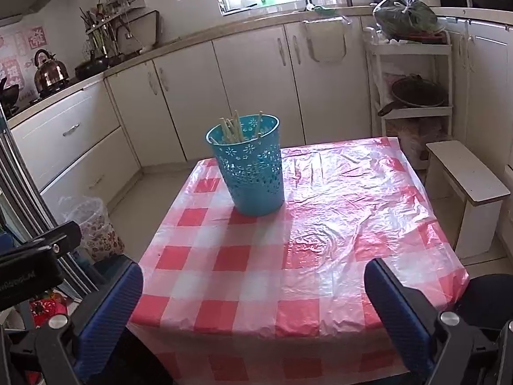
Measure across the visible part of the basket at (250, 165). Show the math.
Actual size ≈ 17.4 cm
Edge pixels: (241, 127), (271, 212)
Size in the image = √((271 - 241)² + (212 - 127)²) = 90 px
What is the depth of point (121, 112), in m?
1.571
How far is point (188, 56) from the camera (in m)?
1.308
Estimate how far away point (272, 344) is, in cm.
31.0
